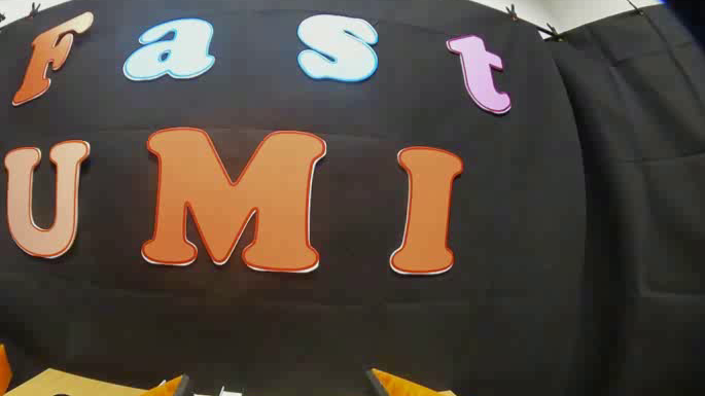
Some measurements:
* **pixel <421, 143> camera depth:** 67 cm
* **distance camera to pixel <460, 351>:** 68 cm
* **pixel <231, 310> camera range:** 59 cm
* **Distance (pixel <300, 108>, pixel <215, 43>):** 27 cm
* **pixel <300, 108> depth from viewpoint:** 64 cm
